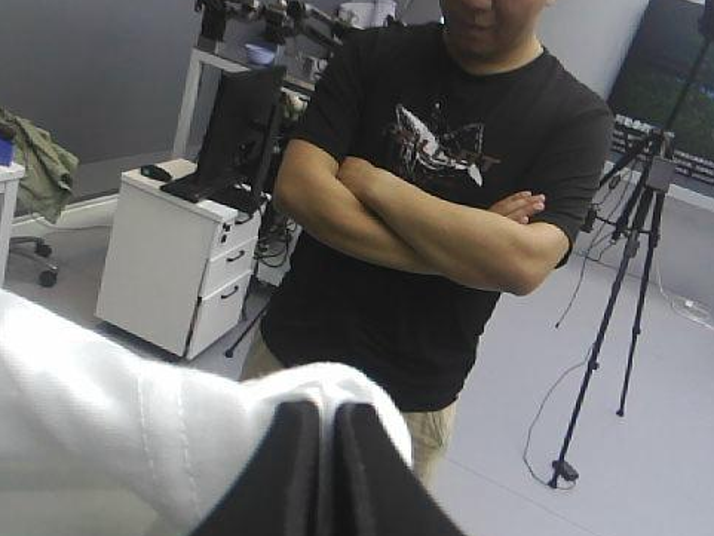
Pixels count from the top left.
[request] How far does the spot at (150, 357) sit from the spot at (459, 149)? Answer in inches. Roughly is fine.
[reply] Just about 78 in.
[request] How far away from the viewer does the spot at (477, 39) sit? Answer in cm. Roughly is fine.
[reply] 95 cm from the camera.
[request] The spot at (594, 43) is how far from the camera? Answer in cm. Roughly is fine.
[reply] 468 cm.
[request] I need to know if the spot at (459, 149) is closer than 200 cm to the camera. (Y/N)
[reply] Y
